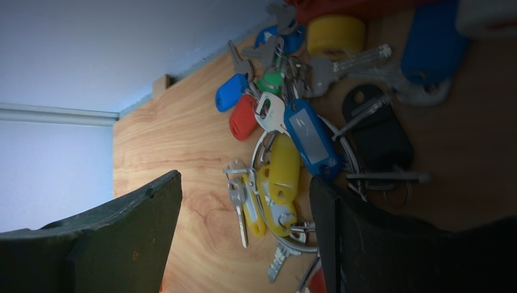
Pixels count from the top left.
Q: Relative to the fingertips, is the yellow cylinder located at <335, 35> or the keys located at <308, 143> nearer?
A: The keys.
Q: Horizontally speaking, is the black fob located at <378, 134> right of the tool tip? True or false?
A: True.
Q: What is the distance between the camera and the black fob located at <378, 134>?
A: 0.121 meters.
